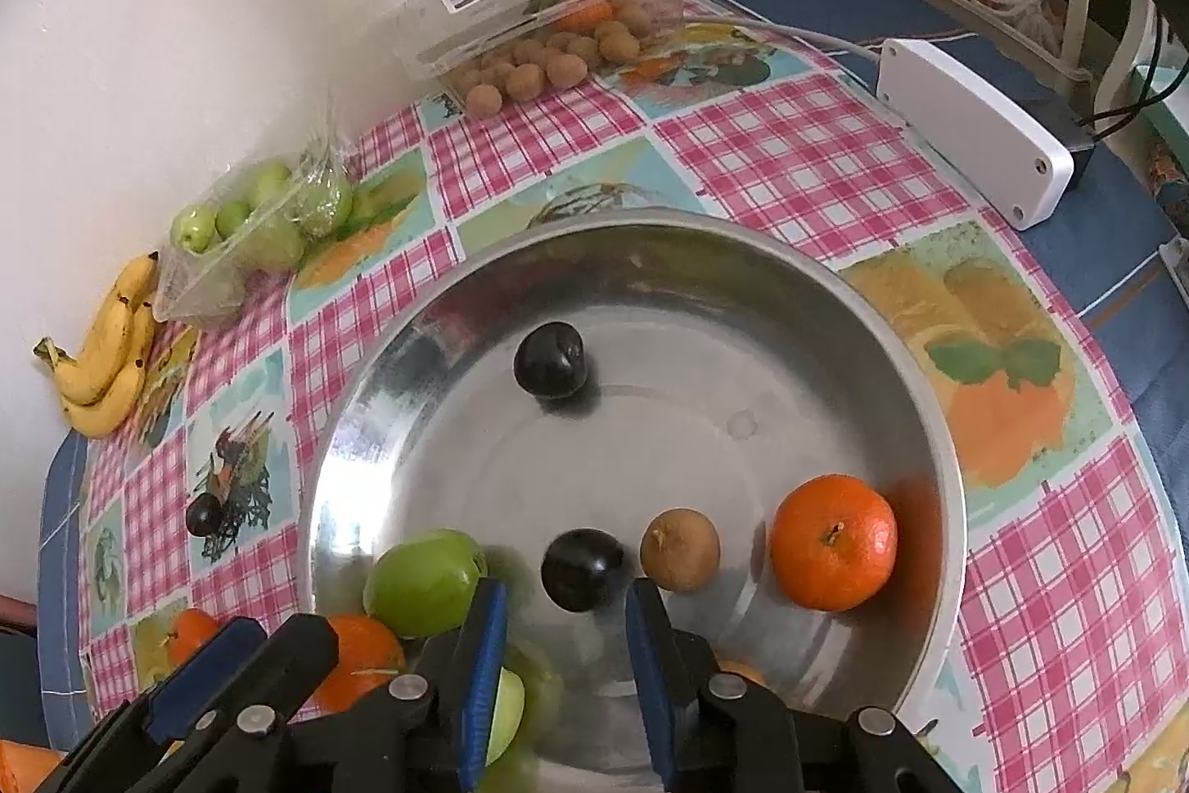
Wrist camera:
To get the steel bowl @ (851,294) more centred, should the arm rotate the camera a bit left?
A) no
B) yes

A) no

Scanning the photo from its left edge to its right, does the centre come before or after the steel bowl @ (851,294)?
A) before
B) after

A) before

